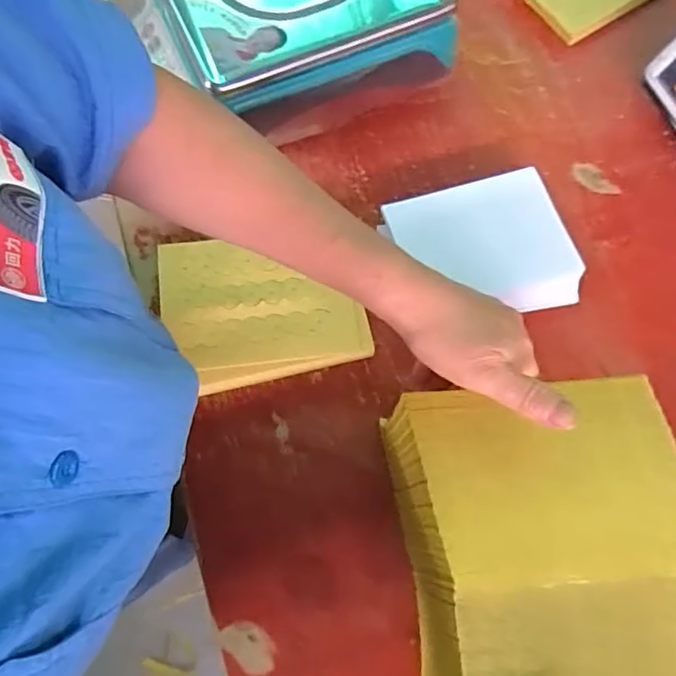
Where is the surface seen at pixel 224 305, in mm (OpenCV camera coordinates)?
(-95, -27, 466)

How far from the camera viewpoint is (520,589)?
0.33 meters

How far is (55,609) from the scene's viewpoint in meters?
0.24

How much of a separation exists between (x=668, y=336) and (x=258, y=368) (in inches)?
14.56

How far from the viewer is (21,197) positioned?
0.23 metres

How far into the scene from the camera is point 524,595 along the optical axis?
1.088 feet

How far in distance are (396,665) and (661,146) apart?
1.770 ft

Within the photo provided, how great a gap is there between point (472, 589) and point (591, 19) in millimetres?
588

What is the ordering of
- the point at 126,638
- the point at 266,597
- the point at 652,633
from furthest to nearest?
the point at 126,638
the point at 266,597
the point at 652,633

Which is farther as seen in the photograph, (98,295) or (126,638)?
(126,638)

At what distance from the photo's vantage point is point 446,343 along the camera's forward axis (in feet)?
1.11

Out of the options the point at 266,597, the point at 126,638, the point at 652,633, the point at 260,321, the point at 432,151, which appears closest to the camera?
the point at 652,633

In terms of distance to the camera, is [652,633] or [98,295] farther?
[652,633]

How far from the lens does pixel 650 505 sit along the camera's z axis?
35.3 cm

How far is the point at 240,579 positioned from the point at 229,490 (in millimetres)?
67

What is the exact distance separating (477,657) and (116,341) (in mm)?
265

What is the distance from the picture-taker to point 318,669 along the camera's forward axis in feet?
1.36

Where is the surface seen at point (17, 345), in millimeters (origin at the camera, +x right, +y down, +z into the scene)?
(-127, 3, 216)

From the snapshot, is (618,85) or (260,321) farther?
(618,85)

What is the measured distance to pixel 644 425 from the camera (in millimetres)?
366

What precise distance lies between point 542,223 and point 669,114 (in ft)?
0.66

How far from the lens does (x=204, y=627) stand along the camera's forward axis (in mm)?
1234

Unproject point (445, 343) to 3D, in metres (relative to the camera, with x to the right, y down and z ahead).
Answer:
(0.063, 0.004, 0.337)
